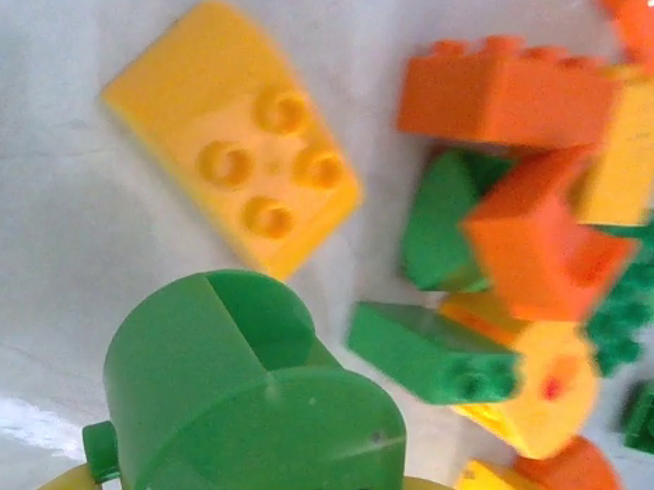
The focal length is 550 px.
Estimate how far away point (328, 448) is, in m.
0.070
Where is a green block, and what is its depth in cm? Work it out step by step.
Position in the image: (450, 366)
Edge pixels: (353, 318), (508, 395)
Apparent span = √((508 - 353)² + (395 - 318)²) = 173 px
Physical span ≈ 4.8 cm
Distance = focal length · physical span / apparent span = 550 · 4.8 / 173 = 15.3 cm
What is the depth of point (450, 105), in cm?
13.5
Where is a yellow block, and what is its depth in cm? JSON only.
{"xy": [213, 100], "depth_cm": 11.0}
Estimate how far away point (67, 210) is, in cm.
12.1
